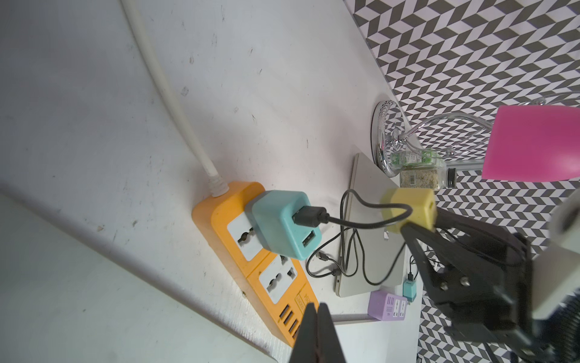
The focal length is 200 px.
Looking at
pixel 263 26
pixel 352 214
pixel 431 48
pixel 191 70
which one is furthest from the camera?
pixel 431 48

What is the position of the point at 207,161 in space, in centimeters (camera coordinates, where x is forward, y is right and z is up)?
(16.4, -7.6, 2.1)

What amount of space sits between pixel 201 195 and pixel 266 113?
0.105m

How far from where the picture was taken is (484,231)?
18.4 centimetres

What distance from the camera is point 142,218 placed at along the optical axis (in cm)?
13.5

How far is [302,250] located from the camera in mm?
140

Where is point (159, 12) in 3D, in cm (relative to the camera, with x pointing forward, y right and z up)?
(14.2, -10.0, 11.6)

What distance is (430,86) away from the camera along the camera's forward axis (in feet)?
1.573

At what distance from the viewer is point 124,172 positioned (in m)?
0.128

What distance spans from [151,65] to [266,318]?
0.216 metres

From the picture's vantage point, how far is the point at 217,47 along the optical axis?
0.572 feet

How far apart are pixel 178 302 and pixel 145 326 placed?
21 mm

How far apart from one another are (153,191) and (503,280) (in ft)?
0.898

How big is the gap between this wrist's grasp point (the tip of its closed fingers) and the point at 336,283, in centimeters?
24.5

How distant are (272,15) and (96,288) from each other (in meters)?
0.267

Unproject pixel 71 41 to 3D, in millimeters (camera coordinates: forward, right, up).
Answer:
(111, -126, 76)

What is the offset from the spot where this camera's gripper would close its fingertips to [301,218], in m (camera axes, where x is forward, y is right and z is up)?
(0.034, 0.000, 0.033)

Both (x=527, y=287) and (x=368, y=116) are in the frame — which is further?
(x=368, y=116)

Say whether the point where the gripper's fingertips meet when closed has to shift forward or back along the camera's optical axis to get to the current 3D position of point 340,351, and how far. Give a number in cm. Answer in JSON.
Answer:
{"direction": "back", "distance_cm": 3.0}

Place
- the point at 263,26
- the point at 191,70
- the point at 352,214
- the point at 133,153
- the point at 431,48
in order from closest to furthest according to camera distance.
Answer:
the point at 133,153 → the point at 191,70 → the point at 263,26 → the point at 352,214 → the point at 431,48

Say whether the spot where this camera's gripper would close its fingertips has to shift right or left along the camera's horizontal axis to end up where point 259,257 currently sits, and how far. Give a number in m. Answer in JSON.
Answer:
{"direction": "left", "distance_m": 0.035}

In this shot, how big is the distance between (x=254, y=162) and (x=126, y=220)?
10.9 cm

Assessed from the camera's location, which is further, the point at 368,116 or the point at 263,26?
the point at 368,116

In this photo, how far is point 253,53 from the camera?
20.3cm

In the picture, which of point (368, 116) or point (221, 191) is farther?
point (368, 116)

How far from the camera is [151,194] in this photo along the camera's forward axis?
0.455 ft

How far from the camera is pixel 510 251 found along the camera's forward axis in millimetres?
179
